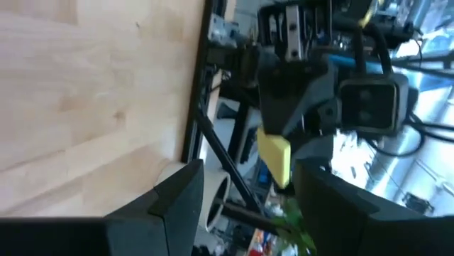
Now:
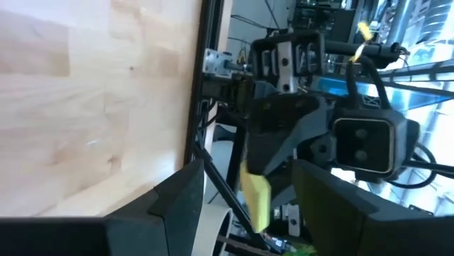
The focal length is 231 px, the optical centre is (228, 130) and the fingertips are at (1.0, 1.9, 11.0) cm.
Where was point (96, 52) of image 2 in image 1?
[103, 4]
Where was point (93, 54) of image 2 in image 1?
[101, 5]
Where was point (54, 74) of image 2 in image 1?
[61, 20]
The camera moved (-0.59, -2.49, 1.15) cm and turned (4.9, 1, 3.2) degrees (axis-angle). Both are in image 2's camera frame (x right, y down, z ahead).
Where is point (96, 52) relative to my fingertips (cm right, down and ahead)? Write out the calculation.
Match in image 1: (103, 4)
Lens distortion: small
Without the rotation = (103, 4) rotated by (-4.9, -1, -3.2) degrees = (97, 34)
Shift in y = 34 - 52 = -18 px
Pixels from centre = 34 - 130 = -96 px
Depth = (focal length · move down - pixels from centre · move ahead) / shift = (231 · (-2.49) - (-96) · 1.15) / (-18) = (-575.19 - (-110.4)) / (-18) = -464.79 / (-18) = 25.8 cm
Right of the camera ≈ -15.0 cm
Down from the camera ≈ -8.7 cm
Offset = (right, down, depth) - fingertips = (-15.0, -8.7, 25.8) - (1.0, 1.9, 11.0) = (-16.0, -10.6, 14.8) cm
Between the fingers? no
